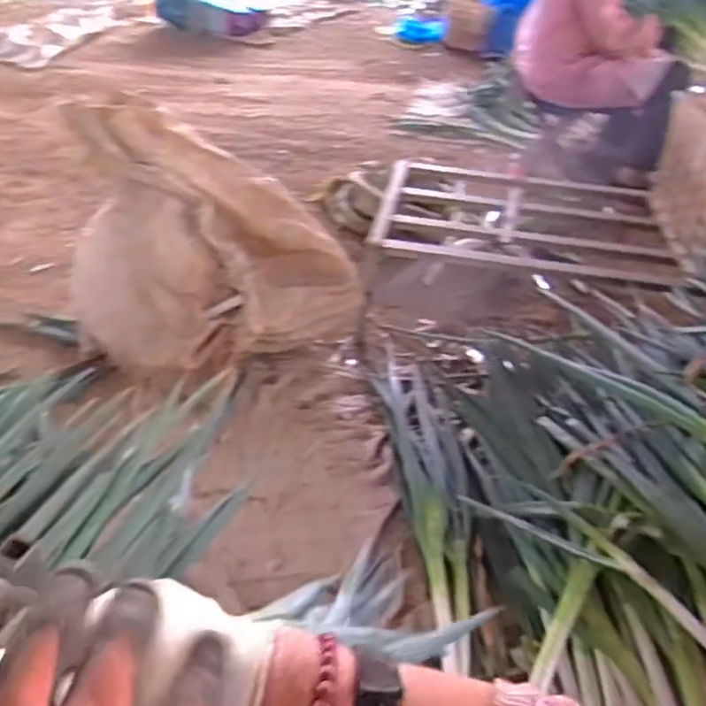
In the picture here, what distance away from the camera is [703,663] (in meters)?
0.823

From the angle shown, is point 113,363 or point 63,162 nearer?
point 113,363

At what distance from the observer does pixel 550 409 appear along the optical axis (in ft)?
3.838

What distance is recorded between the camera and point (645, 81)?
2498mm

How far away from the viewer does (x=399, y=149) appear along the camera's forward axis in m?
2.590

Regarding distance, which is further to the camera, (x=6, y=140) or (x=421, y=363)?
(x=6, y=140)

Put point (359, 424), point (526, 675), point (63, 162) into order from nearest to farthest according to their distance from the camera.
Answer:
1. point (526, 675)
2. point (359, 424)
3. point (63, 162)

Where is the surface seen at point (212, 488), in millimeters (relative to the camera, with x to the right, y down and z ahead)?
(-256, 248, 1230)

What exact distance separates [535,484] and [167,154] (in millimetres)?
886

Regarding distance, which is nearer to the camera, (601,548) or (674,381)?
(601,548)

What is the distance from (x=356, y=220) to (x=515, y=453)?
111.3cm

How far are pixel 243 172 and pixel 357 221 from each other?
2.261 feet

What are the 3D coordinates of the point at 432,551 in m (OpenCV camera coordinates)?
(0.124, 0.310, 1.054)

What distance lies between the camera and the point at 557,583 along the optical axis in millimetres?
977

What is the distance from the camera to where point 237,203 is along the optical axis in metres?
1.362

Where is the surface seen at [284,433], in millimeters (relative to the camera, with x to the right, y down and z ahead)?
(-137, 160, 1344)

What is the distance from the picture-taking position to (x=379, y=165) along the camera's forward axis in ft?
7.349

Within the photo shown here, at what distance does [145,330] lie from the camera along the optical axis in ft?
4.031

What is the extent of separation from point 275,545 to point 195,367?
406 mm

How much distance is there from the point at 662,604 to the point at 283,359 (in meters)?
0.891

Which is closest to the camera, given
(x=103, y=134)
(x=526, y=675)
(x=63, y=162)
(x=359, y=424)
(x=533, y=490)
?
(x=526, y=675)

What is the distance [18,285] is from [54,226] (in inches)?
10.86

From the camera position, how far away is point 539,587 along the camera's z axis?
99.6 centimetres
